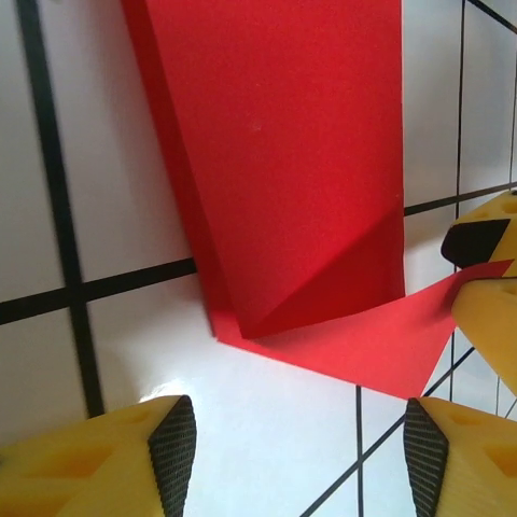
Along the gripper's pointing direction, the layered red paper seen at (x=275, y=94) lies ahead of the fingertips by 5.3cm.
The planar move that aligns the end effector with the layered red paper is 0.7cm to the left and 6.2cm up.
